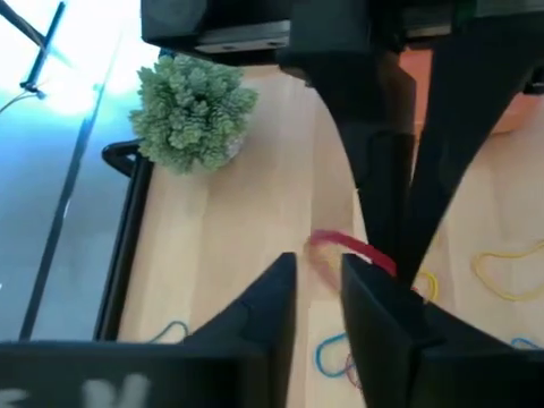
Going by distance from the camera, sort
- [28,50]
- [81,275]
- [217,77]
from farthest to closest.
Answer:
[28,50] > [81,275] > [217,77]

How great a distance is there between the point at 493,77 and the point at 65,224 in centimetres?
204.6

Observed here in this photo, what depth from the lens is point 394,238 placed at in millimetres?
109

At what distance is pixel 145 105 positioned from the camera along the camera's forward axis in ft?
1.303

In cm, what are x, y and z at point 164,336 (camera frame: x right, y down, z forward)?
(-12.4, 15.4, 42.6)

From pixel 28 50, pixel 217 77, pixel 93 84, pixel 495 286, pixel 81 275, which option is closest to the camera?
pixel 495 286

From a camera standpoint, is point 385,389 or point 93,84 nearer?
point 385,389

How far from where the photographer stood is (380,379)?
7.5cm

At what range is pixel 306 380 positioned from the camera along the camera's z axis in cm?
35.3

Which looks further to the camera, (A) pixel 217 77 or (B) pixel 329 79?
(A) pixel 217 77

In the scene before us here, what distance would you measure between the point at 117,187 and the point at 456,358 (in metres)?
1.918

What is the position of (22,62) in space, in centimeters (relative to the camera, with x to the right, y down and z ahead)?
(-176.1, -99.4, 259.8)

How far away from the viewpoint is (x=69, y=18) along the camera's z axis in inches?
103.40

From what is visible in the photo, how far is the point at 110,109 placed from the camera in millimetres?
2063

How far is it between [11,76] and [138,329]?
2.883m

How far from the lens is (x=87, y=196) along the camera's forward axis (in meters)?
1.844

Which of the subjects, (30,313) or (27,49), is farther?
(27,49)

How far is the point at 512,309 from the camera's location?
1.033ft

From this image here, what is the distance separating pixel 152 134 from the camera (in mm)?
396

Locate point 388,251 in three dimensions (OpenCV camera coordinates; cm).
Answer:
(3.5, 1.4, 11.1)

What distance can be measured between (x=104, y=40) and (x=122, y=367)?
2770 mm

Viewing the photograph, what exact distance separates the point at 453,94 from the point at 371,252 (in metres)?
0.050
